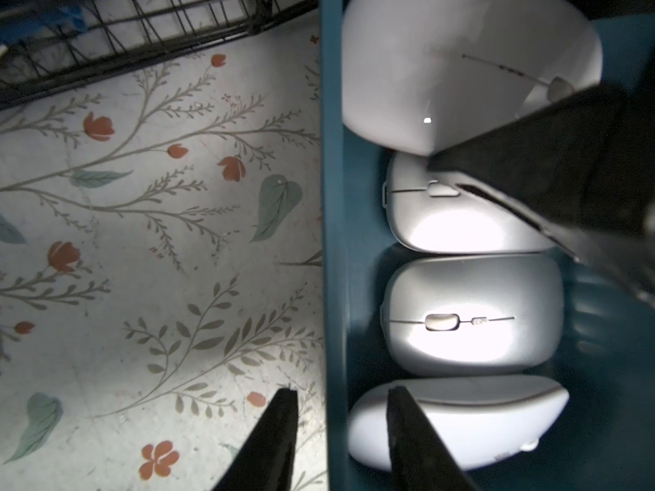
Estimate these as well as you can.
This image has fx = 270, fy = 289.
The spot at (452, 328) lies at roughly 127 mm from the camera.
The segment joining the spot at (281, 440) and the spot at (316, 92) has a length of 137 mm.
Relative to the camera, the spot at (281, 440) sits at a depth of 73 mm.
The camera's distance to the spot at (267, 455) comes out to 66 mm.
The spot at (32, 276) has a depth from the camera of 118 mm.
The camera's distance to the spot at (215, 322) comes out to 132 mm.
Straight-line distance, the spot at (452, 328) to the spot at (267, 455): 96 mm.
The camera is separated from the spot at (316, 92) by 139 mm.
